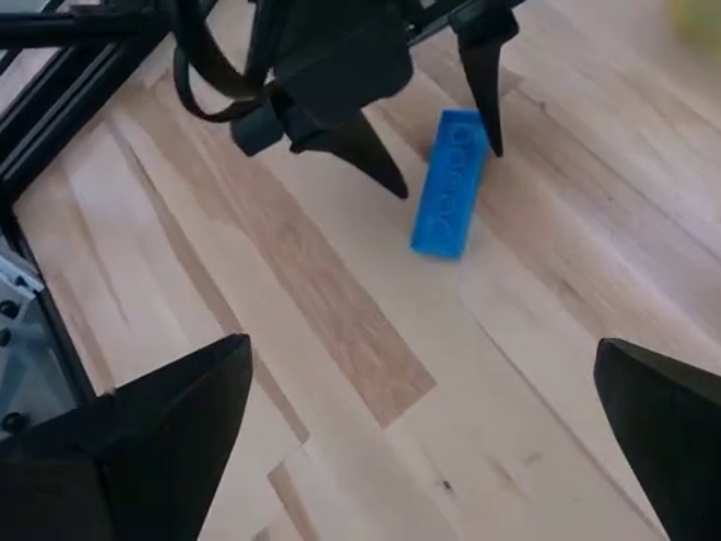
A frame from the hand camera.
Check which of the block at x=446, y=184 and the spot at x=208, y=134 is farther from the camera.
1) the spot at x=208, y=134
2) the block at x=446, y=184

1) the spot at x=208, y=134

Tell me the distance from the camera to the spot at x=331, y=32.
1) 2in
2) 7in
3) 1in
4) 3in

2) 7in

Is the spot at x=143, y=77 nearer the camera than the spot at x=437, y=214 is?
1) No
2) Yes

1) No

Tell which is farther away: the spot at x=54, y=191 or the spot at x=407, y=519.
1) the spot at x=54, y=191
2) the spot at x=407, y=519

1) the spot at x=54, y=191

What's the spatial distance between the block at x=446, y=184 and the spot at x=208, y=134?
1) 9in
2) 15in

1) 9in

